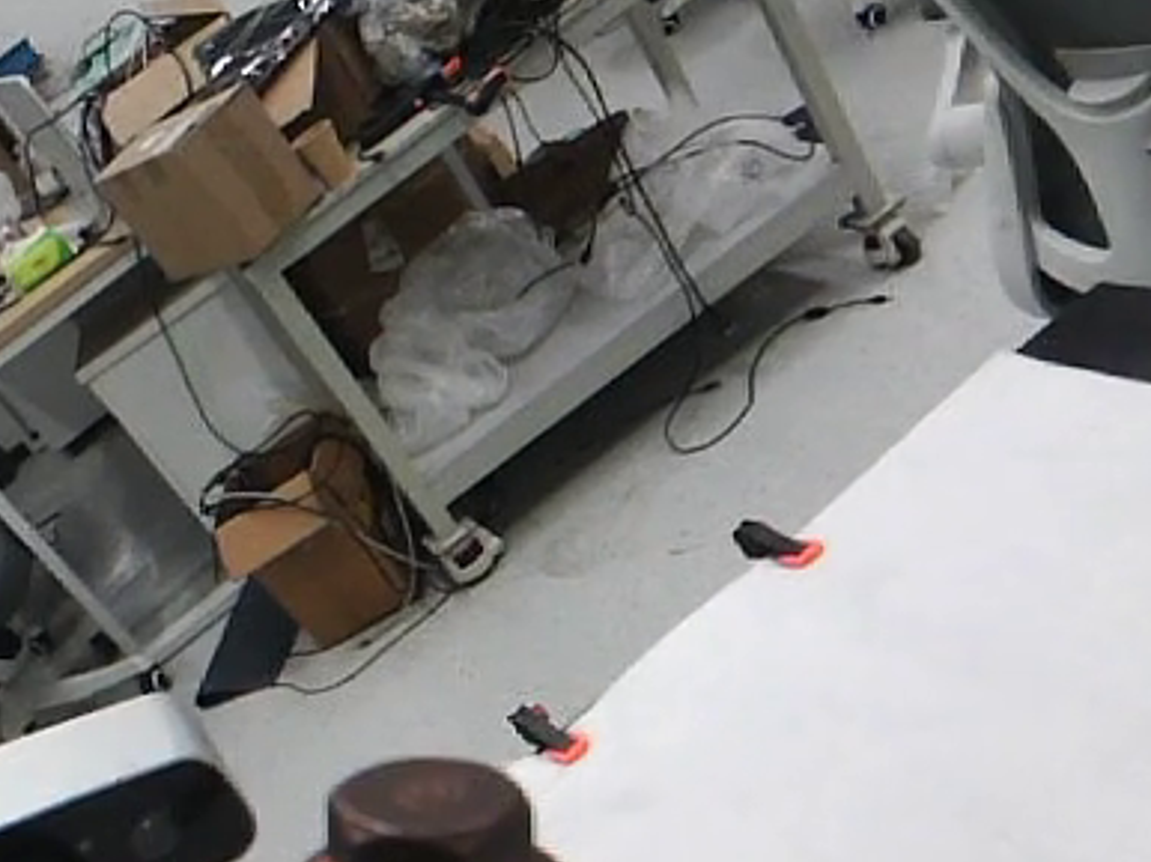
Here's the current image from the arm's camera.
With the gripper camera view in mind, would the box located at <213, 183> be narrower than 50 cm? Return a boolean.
True
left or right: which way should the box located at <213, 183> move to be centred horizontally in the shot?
right
